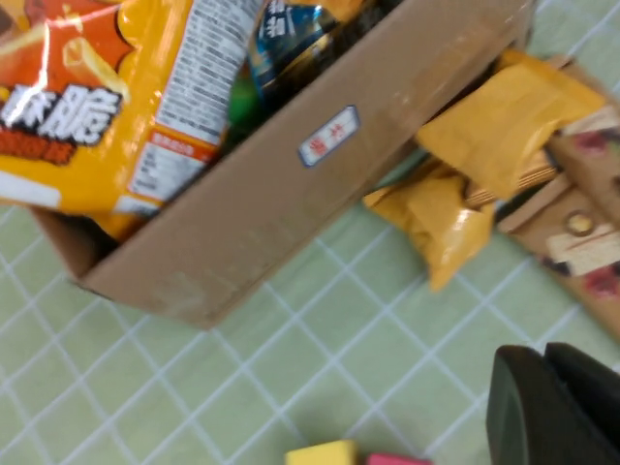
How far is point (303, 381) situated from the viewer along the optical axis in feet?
1.30

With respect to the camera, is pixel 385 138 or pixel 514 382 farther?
pixel 385 138

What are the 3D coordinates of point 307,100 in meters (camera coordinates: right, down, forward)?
(0.000, -0.070, 0.293)

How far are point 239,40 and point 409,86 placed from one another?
0.348 feet

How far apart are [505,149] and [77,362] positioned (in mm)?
341

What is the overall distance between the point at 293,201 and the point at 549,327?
180 mm

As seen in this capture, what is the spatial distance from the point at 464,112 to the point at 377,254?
0.368 feet

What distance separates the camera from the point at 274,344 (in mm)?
412

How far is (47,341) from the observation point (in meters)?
0.46

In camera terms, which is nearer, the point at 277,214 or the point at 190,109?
the point at 190,109

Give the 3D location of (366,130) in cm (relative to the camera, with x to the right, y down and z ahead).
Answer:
(3.7, -6.8, 35.9)

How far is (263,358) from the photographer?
41.1cm

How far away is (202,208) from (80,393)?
0.21m

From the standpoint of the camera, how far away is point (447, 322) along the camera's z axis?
0.39 m

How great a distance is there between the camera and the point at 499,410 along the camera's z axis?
106mm

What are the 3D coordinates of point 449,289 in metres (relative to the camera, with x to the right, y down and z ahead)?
(0.096, 0.033, 0.394)

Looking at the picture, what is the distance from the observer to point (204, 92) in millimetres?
304

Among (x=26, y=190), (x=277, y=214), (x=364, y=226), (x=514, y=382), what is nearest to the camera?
(x=514, y=382)

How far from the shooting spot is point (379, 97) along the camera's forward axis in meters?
0.34

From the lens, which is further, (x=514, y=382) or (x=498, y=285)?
(x=498, y=285)

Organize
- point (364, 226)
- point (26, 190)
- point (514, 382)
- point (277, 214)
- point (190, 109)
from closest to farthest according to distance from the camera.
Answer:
point (514, 382)
point (26, 190)
point (190, 109)
point (277, 214)
point (364, 226)

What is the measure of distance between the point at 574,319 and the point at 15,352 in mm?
408

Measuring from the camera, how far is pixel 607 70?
418 mm
